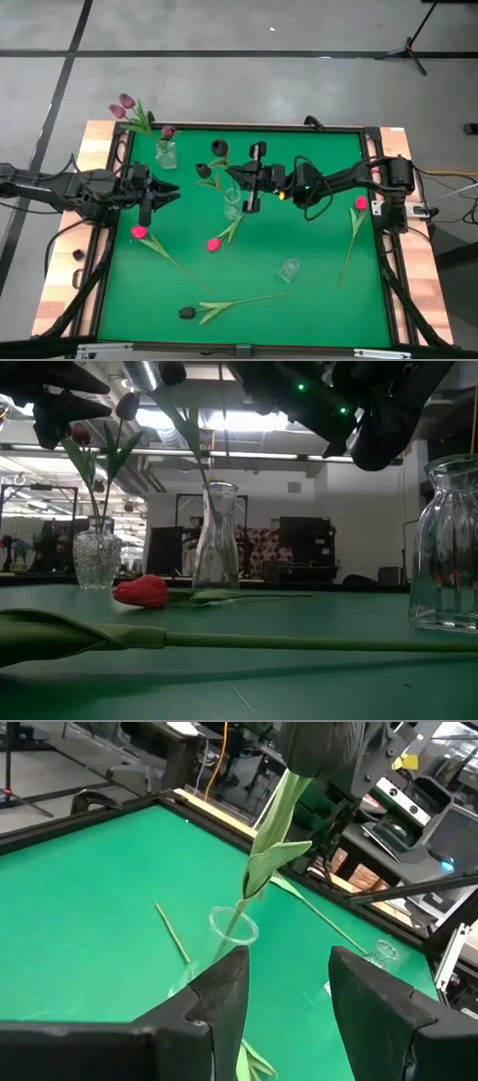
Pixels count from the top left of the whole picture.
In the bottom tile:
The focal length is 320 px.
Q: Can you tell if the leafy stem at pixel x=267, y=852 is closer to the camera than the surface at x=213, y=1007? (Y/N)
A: N
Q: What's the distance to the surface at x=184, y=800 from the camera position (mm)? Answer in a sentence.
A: The estimated depth of the surface at x=184, y=800 from the camera is 815 millimetres.
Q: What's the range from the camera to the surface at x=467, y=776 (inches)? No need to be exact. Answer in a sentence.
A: The surface at x=467, y=776 lies at roughly 121 inches from the camera.
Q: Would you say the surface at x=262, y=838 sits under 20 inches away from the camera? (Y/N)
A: Y
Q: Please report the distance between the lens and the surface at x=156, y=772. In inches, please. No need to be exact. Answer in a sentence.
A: The camera sees the surface at x=156, y=772 at a depth of 127 inches.
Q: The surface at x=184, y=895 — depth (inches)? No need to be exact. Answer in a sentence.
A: The range from the camera to the surface at x=184, y=895 is 21 inches.
